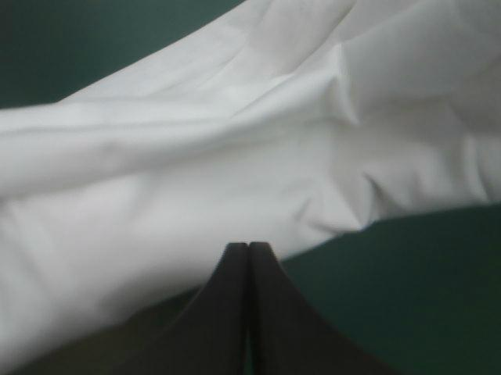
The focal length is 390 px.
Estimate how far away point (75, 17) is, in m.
0.203
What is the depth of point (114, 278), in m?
0.203
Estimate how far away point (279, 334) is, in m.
0.070
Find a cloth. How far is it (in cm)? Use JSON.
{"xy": [298, 123], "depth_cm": 21.7}
